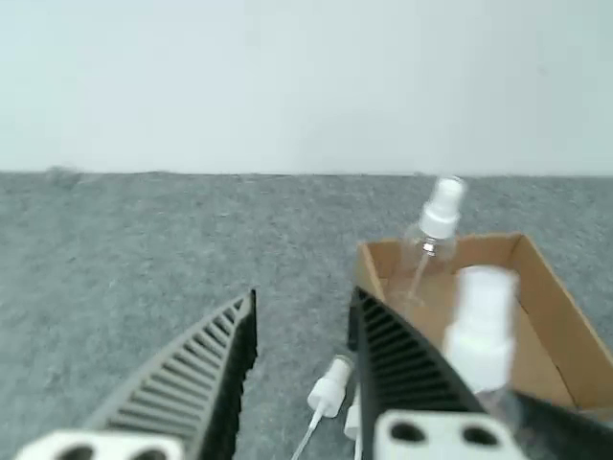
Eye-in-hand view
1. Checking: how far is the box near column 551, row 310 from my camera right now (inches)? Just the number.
12.9
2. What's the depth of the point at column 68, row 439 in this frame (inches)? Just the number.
2.8
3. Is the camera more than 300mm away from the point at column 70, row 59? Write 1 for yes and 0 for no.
1
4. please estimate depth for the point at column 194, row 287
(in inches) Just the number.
13.6
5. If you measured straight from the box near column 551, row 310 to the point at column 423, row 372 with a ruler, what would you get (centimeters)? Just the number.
28.7
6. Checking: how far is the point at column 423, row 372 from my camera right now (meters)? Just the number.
0.091
